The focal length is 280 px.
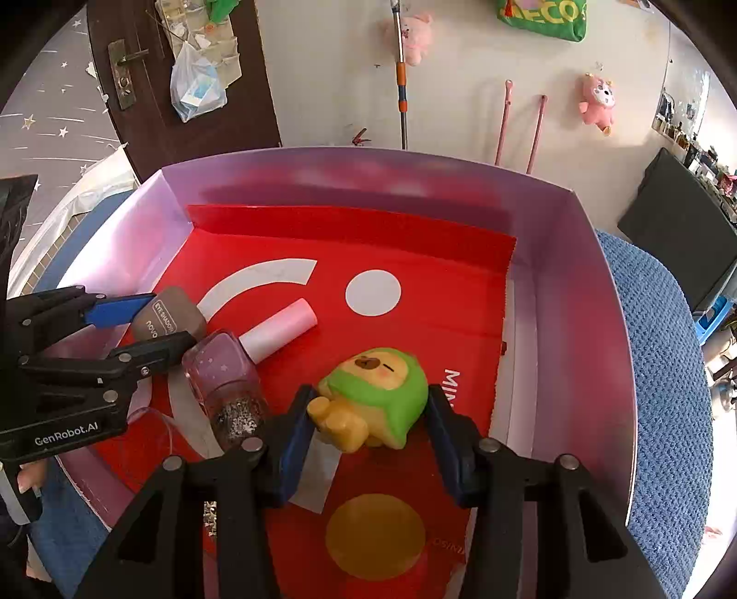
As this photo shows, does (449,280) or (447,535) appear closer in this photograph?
(447,535)

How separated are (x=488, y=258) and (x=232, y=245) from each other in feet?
0.60

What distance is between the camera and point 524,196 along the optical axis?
0.410ft

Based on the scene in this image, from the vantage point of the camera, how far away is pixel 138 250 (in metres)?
0.18

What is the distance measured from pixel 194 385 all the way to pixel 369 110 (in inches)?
50.19

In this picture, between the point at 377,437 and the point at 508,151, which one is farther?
the point at 508,151

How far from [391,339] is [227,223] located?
157mm

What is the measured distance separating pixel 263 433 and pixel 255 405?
0.03m

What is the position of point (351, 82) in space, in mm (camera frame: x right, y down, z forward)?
(-75, -999, 874)

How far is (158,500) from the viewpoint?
0.151ft

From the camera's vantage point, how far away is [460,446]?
0.248 feet

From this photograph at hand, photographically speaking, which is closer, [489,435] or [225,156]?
[489,435]

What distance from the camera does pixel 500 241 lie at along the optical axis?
144mm

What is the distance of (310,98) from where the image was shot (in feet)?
3.21

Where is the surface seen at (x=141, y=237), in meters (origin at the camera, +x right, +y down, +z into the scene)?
(-0.195, -0.071, 0.176)

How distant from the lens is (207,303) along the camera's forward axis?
16.9 centimetres

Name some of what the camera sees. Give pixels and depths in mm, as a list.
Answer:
- shallow lilac-walled cardboard box [576, 295]: 104 mm

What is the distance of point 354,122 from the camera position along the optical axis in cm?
104.9
